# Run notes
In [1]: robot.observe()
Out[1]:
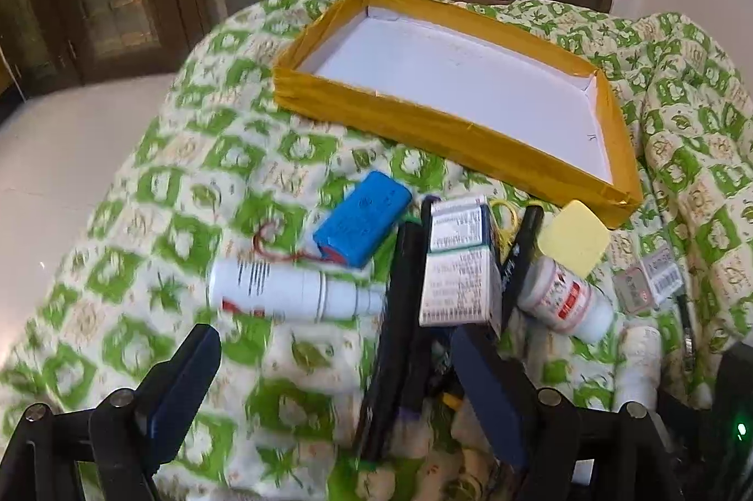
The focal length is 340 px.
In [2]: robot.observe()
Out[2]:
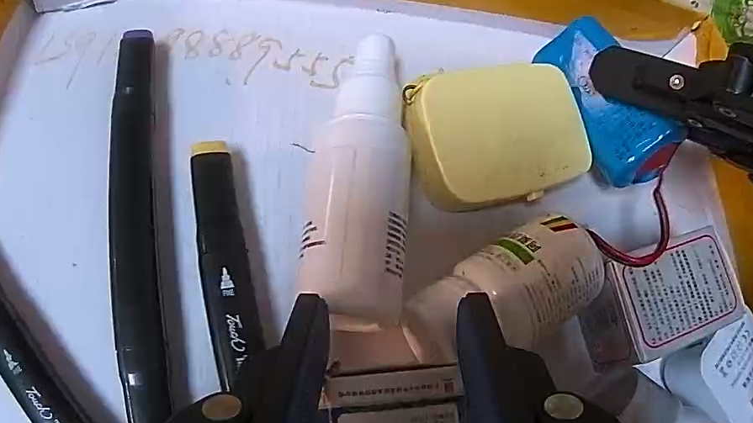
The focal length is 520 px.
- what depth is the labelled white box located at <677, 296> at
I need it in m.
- Roughly 0.141m
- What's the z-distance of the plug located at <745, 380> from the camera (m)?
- Roughly 0.142m
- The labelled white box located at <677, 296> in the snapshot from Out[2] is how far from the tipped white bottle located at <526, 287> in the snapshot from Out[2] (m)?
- Roughly 0.059m
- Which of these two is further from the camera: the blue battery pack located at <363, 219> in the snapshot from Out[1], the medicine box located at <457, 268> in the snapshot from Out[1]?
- The blue battery pack
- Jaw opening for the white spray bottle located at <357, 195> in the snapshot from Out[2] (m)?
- Roughly 0.029m
